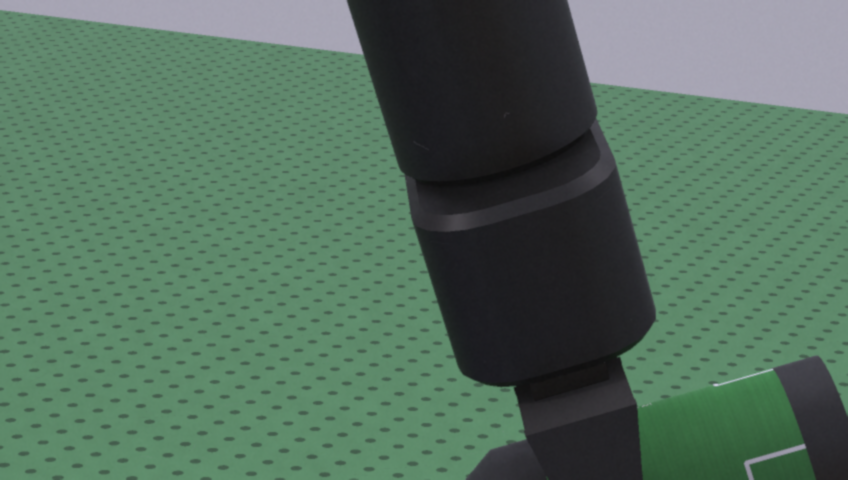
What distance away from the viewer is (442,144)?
59.2 centimetres

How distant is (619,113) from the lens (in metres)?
4.850

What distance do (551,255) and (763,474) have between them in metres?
0.109

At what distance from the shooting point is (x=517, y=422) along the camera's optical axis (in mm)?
3066

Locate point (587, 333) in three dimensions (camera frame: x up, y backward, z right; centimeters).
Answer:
(-2.6, -58.8, 4.6)

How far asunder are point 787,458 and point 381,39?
178 millimetres

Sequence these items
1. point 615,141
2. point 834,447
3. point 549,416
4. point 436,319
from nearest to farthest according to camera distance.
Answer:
point 549,416, point 834,447, point 436,319, point 615,141

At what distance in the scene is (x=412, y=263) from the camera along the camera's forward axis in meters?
3.769

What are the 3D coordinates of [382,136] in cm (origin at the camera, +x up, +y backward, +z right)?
(22.7, -461.9, -9.1)

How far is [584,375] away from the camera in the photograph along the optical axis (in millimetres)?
597

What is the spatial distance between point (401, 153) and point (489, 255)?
0.048 metres

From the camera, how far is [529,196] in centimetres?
57.6

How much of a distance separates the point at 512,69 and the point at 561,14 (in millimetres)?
24

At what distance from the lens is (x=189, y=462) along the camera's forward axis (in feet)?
9.550

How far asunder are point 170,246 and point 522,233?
10.836 feet

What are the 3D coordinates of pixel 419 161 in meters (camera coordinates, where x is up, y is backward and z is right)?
(0.022, -0.600, -0.001)

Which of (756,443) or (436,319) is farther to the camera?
(436,319)

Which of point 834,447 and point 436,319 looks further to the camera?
point 436,319

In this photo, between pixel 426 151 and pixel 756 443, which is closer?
pixel 426 151

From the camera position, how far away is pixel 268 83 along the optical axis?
5.084 metres

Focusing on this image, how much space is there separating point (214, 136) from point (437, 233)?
4.049 metres

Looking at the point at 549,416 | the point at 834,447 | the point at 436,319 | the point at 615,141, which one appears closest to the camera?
the point at 549,416

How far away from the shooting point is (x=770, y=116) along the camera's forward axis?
15.892ft
